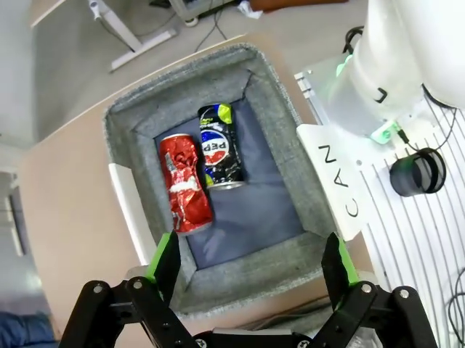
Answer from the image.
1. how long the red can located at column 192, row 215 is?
approximately 13.0 cm
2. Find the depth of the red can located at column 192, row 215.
approximately 32.9 cm
